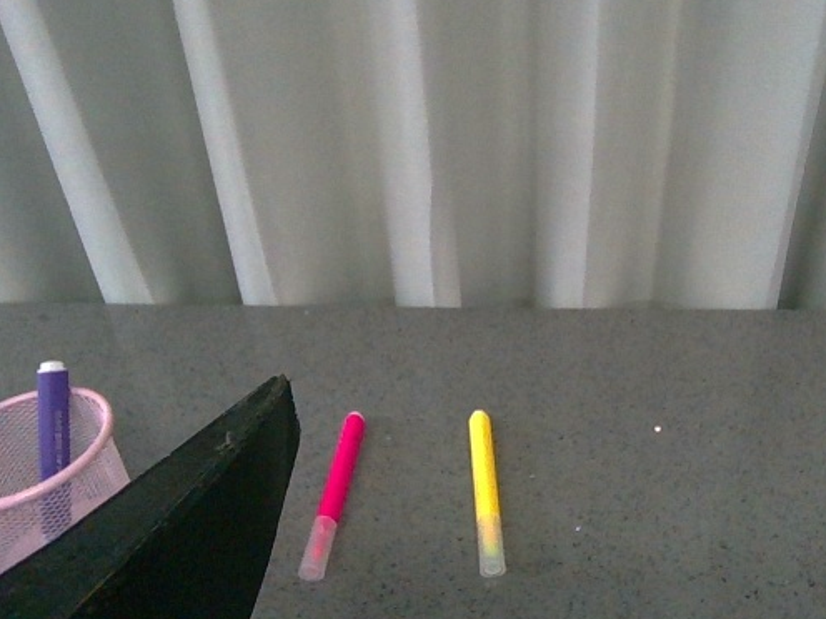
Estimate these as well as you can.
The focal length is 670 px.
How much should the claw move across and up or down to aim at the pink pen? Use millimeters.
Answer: Left by 122 mm and down by 293 mm.
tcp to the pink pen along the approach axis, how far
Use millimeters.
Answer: 226 mm.
